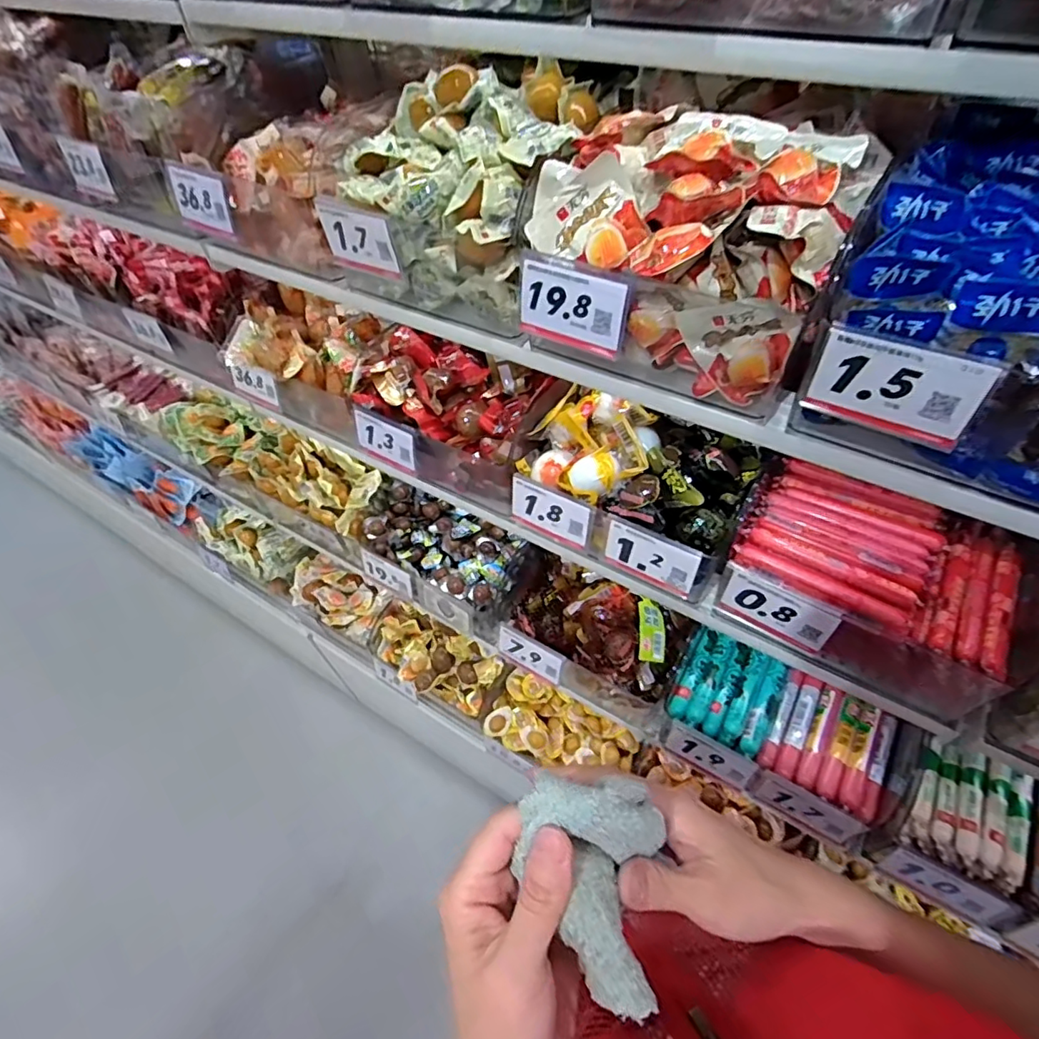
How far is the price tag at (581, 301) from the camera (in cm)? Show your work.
Endpoints: (520, 290), (624, 322)
Real span ≈ 9.2 cm
Apparent span = √((624 - 520)² + (322 - 290)²) = 109 px
Focal length ≈ 570 px
Distance = focal length · real span / apparent span = 570 · 9.2 / 109 = 48.1 cm
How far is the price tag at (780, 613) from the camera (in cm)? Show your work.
Endpoints: (724, 584), (831, 636)
Real span ≈ 11.2 cm
Apparent span = √((831 - 724)² + (636 - 584)²) = 119 px
Distance = focal length · real span / apparent span = 570 · 11.2 / 119 = 53.6 cm
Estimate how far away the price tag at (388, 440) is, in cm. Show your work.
Endpoints: (355, 407), (415, 471)
Real span ≈ 11.3 cm
Apparent span = √((415 - 355)² + (471 - 407)²) = 88 px
Distance = focal length · real span / apparent span = 570 · 11.3 / 88 = 73.2 cm
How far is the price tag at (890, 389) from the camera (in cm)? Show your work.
Endpoints: (815, 364), (978, 410)
Real span ≈ 11.4 cm
Apparent span = √((978 - 815)² + (410 - 364)²) = 169 px
Distance = focal length · real span / apparent span = 570 · 11.4 / 169 = 38.4 cm
